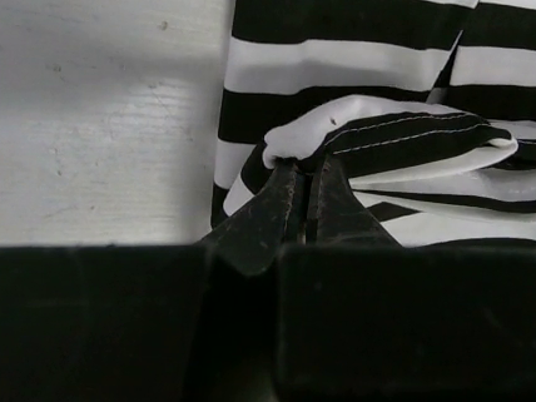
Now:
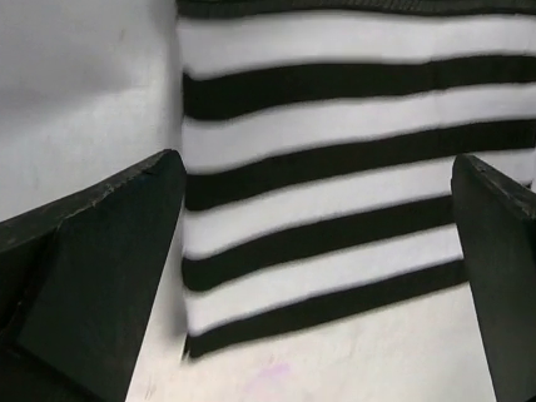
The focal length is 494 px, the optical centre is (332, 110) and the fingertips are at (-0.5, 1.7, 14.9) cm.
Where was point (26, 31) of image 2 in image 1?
[68, 10]
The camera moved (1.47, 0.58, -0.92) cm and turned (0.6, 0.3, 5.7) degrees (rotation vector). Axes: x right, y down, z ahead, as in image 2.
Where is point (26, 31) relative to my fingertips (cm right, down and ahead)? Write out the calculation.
Same point in image 1: (68, 10)
Lens distortion: small
Without the rotation = (68, 10) rotated by (-0.6, -0.3, -5.7) degrees = (57, 42)
Disparity in x = 57 - 26 = 31 px
Pixels from centre = 57 - 332 = -275 px
Depth = (focal length × move right - pixels from centre × move ahead) / disparity = (494 × 1.47 - (-275) × (-0.92)) / 31 = (726.18 - 253) / 31 = 473.18 / 31 = 15.3 cm
Right of the camera = (x - centre x) × depth / focal length = (26 - 332) × 15.3 / 494 = -9.5 cm
Down from the camera = (y - centre y) × depth / focal length = (31 - 110) × 15.3 / 494 = -2.4 cm
From the fingertips = (right, down, depth) - fingertips = (-9.5, -2.4, 15.3) - (-0.5, 1.7, 14.9) = (-9.0, -4.1, 0.4) cm
Would closing now pinch that exact spot? no
